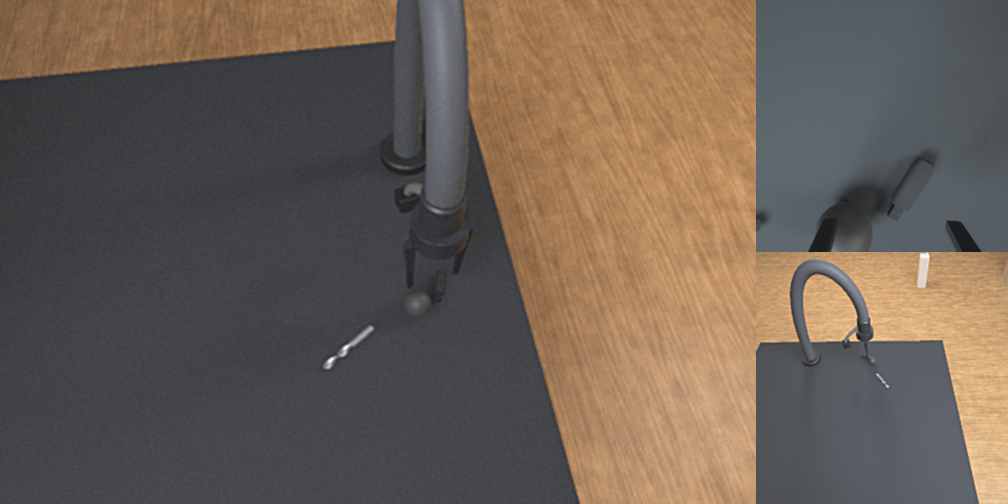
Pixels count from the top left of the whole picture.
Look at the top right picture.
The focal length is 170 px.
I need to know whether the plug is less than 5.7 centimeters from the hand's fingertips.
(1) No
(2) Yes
2
